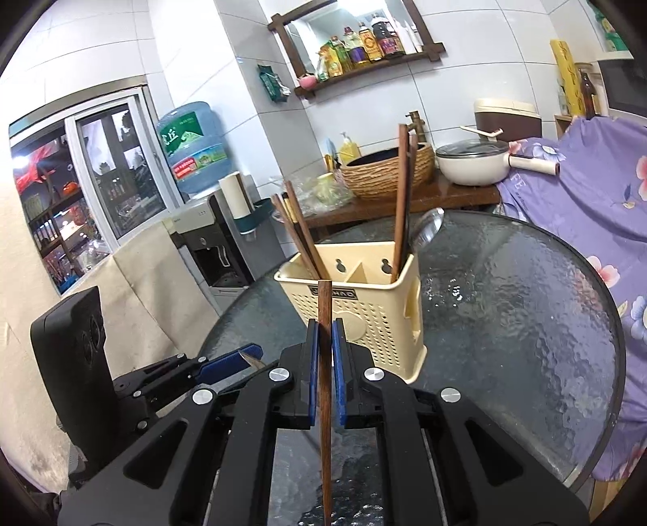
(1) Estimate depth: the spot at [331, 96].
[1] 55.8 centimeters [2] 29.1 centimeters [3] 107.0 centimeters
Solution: 3
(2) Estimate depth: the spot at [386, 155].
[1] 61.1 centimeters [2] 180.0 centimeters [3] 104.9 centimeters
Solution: 3
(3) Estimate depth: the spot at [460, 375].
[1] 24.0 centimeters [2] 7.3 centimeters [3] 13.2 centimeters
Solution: 1
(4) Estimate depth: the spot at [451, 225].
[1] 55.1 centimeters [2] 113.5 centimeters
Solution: 1
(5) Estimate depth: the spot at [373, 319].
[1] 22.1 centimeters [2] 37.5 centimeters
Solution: 1
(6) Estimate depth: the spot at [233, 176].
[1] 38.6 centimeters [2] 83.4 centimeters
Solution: 2
